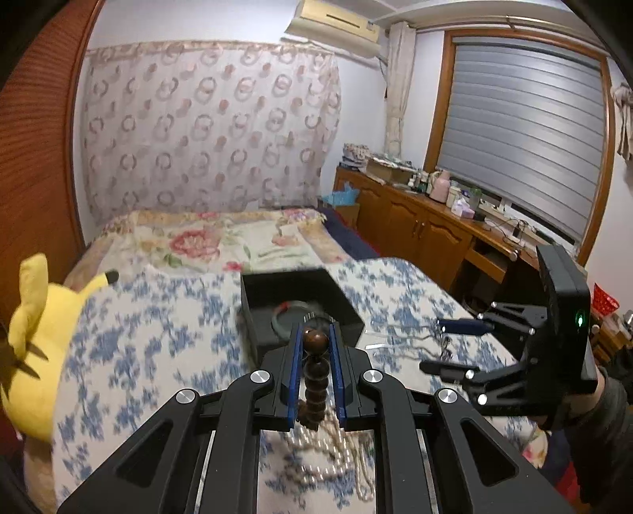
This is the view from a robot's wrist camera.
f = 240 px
- How far is the spot at pixel column 427, row 116 from me, looking through this camera?
- About 5.4 ft
- Give me the depth of the spot at pixel column 165, row 224.
- About 3.7 ft
- Is the spot at pixel column 395, row 325 farther from the camera than the spot at pixel column 303, row 141? Yes or no?
- No
